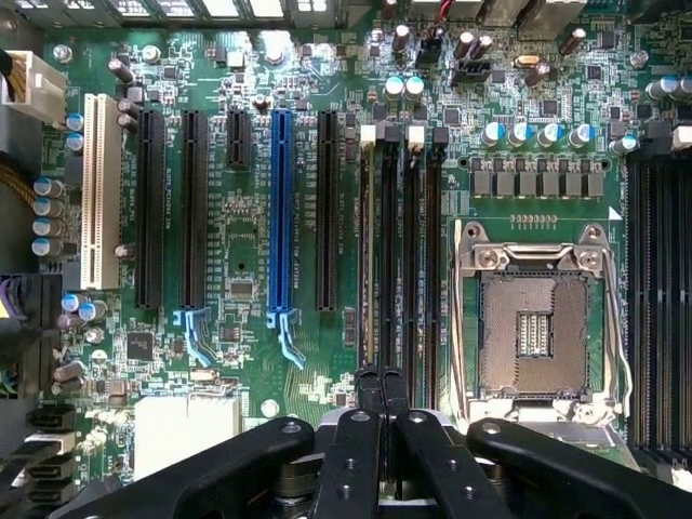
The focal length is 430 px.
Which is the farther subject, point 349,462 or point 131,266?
point 131,266

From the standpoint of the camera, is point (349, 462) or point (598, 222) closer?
point (349, 462)

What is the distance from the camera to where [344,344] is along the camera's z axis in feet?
0.642

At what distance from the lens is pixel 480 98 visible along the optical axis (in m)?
0.197

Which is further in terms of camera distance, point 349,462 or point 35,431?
point 35,431

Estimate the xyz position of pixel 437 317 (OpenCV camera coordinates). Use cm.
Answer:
(4.2, 2.4, 19.3)

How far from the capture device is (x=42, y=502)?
0.189m

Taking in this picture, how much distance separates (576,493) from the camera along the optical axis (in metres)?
0.083

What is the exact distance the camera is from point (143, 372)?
19.7cm

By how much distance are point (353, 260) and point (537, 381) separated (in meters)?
0.101

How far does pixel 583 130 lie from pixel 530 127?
22 mm

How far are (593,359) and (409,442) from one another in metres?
0.138

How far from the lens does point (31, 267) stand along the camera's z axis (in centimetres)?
19.5

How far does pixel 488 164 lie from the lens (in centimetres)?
19.6

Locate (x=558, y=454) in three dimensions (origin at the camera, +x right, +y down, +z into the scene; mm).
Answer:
(46, 41, 91)

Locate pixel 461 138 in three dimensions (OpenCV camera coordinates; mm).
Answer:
(54, -58, 197)

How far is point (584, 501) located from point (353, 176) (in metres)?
0.150

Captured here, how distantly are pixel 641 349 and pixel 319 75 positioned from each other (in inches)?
7.72

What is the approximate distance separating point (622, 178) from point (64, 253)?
0.262m

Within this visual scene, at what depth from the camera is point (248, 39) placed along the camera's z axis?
199 millimetres

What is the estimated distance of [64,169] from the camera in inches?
7.65
